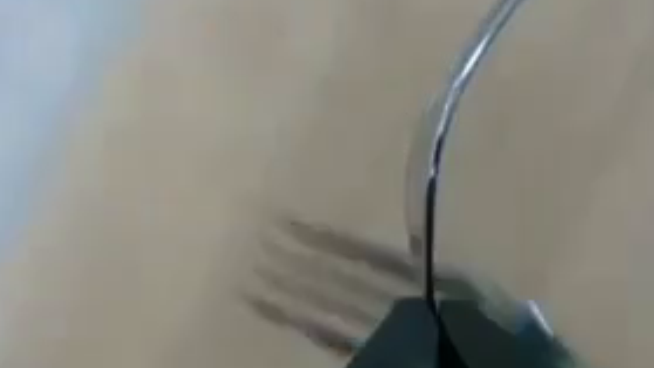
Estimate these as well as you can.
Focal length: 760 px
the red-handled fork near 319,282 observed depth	0.176 meters
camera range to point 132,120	0.200 meters
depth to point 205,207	0.189 meters
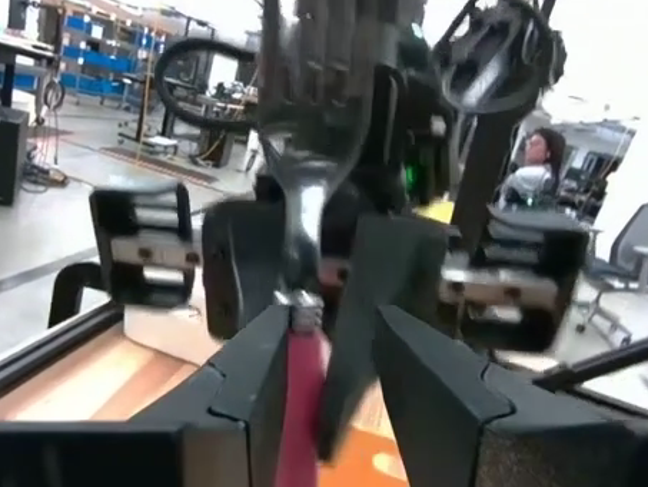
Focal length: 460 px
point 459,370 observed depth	0.074 meters
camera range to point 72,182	3.856 meters
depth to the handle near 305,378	0.115 meters
